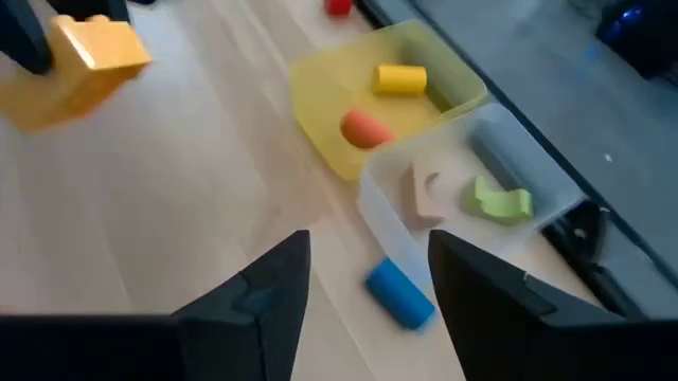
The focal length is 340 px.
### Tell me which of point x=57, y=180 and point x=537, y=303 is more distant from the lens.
point x=57, y=180

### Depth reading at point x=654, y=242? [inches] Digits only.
60.8

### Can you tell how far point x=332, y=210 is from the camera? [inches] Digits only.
13.4

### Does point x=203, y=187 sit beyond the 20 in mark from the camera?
no

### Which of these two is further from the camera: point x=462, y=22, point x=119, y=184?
point x=462, y=22

